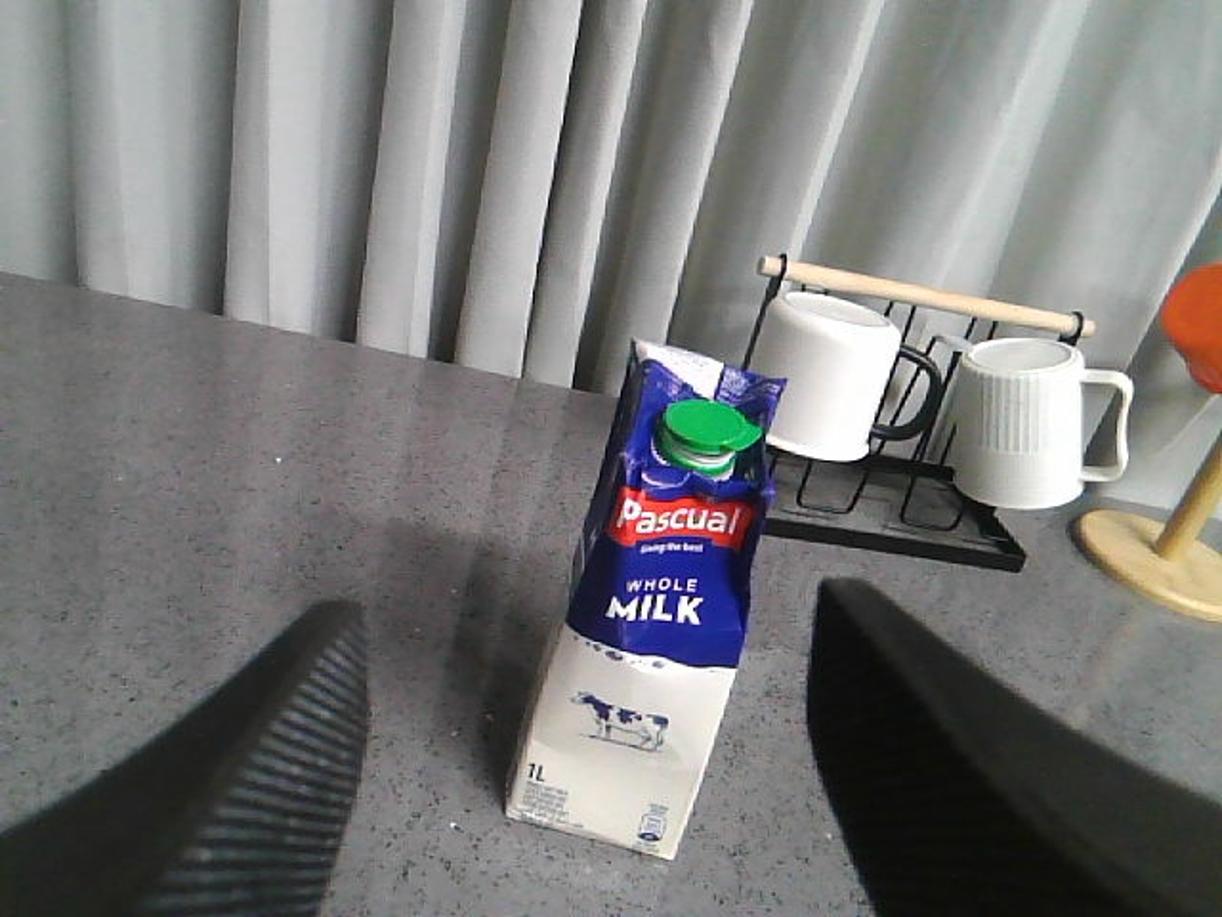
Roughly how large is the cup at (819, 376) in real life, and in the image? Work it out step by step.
Real size ≈ 12.8 cm
Endpoints: (748, 357), (936, 408)
Size in pixels = √((936 - 748)² + (408 - 357)²) = 195 px
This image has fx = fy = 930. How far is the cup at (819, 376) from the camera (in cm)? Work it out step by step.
Distance from the camera = focal length × real size / size in pixels = 930 × 12.8 / 195 = 61.0 cm
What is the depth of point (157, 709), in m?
0.409
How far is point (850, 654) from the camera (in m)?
0.102
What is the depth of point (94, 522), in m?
0.509
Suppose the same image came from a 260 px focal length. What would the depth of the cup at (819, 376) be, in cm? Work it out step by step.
Distance from the camera = focal length × real size / size in pixels = 260 × 12.8 / 195 = 17.1 cm
